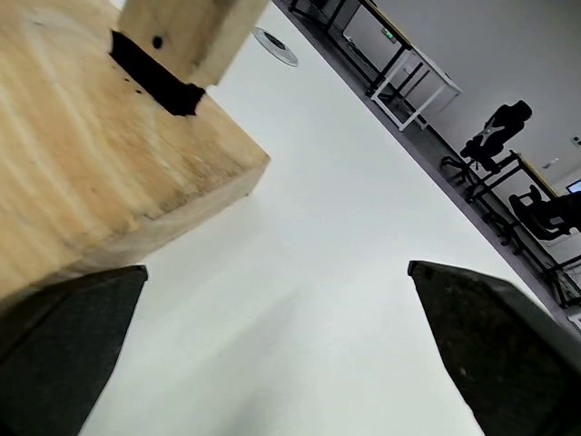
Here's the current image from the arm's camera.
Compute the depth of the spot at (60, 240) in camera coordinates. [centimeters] 8.0 cm
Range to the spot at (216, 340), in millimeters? 118 mm
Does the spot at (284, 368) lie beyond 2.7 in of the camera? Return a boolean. true
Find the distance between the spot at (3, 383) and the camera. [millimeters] 46 mm
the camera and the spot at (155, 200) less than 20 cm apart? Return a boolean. true
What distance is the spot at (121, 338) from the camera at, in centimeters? 8.1 cm
